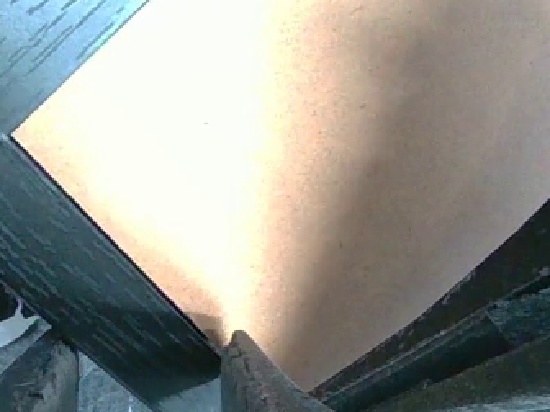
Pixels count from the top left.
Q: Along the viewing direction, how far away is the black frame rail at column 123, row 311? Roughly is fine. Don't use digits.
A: One hundred thirty-one millimetres.
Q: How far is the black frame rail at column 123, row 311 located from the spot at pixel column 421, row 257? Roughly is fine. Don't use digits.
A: Eighty millimetres.
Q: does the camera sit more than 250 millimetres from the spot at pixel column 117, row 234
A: No.
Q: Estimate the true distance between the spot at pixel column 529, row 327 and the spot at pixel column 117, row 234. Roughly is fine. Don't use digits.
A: Seventy-eight millimetres.
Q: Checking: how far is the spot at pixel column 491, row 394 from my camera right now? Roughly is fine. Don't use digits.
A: One hundred twenty-eight millimetres.
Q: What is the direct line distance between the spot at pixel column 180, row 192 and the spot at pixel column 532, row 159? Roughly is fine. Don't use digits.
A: Ninety-nine millimetres.
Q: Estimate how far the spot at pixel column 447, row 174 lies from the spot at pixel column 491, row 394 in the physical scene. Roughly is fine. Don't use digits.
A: Sixty millimetres.
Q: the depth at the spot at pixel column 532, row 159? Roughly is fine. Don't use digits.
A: One hundred eighty-nine millimetres.
